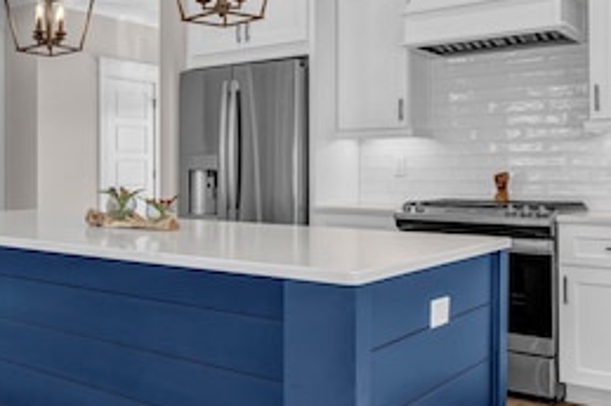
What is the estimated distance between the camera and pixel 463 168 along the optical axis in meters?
4.78

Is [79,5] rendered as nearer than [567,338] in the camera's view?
No

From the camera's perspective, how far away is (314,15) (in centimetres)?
462

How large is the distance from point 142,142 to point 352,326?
246 inches

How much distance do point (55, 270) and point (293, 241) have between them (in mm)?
929

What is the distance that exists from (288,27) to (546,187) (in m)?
1.66

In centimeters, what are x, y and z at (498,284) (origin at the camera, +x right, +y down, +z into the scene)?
(58, 25, 265)

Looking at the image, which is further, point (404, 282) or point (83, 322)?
point (83, 322)

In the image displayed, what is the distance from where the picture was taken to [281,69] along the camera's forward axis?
4664mm

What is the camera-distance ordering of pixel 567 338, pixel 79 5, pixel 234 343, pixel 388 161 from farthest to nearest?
1. pixel 79 5
2. pixel 388 161
3. pixel 567 338
4. pixel 234 343

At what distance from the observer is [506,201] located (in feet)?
14.7

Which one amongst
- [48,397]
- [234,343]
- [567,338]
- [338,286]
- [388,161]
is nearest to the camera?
[338,286]

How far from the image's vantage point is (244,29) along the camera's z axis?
189 inches

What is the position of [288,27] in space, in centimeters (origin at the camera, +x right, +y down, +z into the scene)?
(-12, -104, 467)

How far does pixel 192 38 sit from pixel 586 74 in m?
2.25

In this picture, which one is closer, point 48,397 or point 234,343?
point 234,343

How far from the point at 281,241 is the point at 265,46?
262 cm

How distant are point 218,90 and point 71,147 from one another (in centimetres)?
261

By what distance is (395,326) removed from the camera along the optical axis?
79.5 inches

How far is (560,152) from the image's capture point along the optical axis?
4.50 metres

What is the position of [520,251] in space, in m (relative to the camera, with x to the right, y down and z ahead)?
(0.98, 0.23, 4.03)

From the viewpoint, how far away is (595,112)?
13.4ft

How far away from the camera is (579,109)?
4445mm
